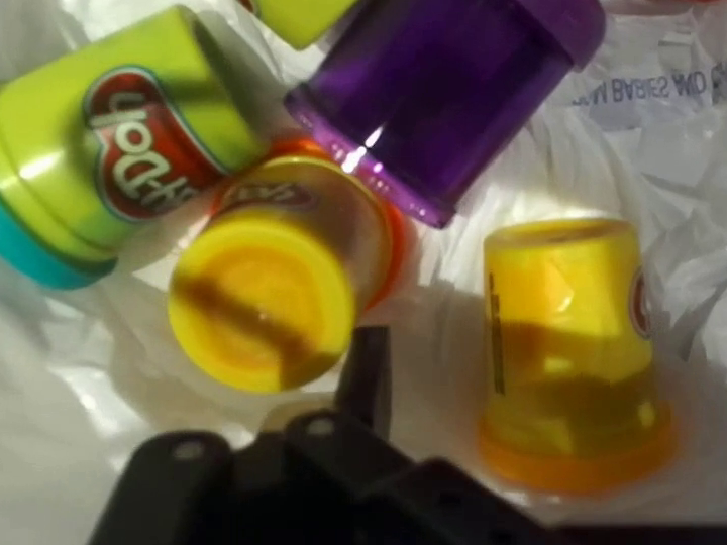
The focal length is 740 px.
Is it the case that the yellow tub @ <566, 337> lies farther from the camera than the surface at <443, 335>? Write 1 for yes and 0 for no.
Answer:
0
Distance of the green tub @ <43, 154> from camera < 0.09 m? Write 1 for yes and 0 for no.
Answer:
0
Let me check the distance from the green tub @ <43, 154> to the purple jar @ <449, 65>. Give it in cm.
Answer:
8.1 cm
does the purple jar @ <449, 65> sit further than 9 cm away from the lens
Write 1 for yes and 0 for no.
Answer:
1
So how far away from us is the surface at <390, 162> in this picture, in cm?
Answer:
14.3 cm
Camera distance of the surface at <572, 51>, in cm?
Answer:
14.0 cm
